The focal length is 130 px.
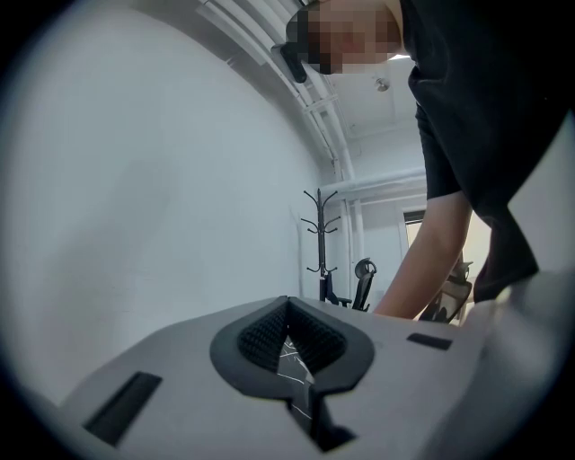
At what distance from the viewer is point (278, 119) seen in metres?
1.228

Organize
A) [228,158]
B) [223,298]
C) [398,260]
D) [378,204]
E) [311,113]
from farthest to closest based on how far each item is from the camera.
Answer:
1. [378,204]
2. [398,260]
3. [311,113]
4. [228,158]
5. [223,298]

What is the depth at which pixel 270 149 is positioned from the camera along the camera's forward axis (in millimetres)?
1074

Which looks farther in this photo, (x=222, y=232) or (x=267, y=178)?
(x=267, y=178)

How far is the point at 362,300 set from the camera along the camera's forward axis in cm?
122.6

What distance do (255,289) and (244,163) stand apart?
2.699 ft

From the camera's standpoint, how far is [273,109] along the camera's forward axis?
117.8cm

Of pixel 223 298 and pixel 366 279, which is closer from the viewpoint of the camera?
pixel 223 298

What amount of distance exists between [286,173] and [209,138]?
76.3 centimetres

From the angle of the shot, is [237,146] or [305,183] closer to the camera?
[237,146]

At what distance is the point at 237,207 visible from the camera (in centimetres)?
75.1

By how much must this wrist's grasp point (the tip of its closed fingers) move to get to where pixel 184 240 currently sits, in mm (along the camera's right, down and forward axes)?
(-441, -12, 385)

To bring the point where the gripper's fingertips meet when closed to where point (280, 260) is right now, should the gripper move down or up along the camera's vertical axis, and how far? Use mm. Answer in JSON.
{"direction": "down", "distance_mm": 178}

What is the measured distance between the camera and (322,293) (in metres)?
1.062

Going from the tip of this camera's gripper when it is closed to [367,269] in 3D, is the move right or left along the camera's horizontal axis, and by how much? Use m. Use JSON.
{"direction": "right", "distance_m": 0.771}

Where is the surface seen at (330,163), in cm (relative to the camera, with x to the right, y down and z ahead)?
(75.4, -116.6, 216.6)

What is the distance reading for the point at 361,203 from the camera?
1.952m

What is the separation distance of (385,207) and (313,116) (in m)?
1.639

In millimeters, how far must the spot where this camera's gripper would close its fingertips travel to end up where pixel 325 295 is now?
1109

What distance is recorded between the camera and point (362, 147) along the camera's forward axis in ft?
6.164

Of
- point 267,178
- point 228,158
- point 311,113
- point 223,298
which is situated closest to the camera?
point 223,298

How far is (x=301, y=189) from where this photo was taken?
1.479 m

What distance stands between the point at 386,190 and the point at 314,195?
97.2cm

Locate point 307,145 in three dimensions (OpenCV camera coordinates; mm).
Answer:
(319, -1316, 1866)

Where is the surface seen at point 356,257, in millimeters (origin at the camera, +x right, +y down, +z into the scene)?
(956, 371, 1734)

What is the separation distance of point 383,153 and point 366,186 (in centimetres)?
84.9

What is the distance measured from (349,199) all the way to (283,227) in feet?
4.215
